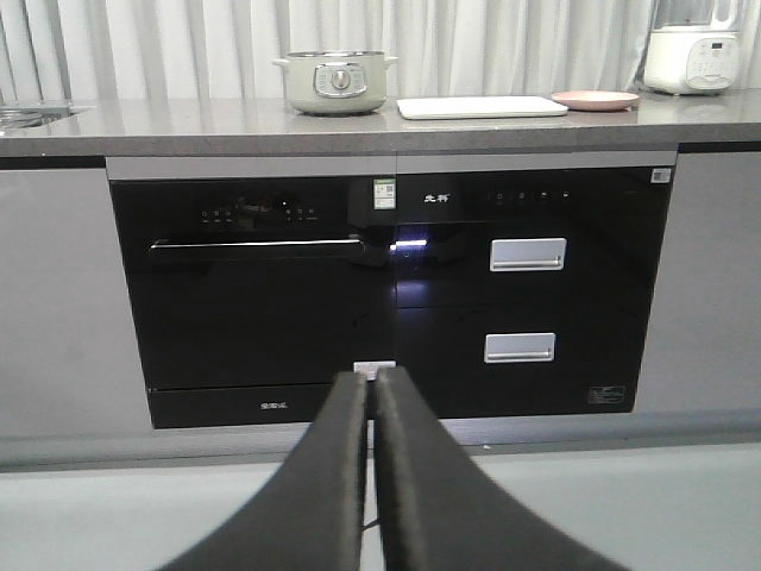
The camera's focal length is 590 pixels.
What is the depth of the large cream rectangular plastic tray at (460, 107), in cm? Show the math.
True size ~ 37.8 cm
Edges: (400, 109), (563, 105)
Size in the image = sqrt((563 - 400)**2 + (109 - 105)**2) = 163 px
Distance from the camera = focal length * true size / size in the image = 590 * 37.8 / 163 = 136.8 cm
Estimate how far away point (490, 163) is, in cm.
122.2
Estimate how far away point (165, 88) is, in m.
1.763
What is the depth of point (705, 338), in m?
1.425
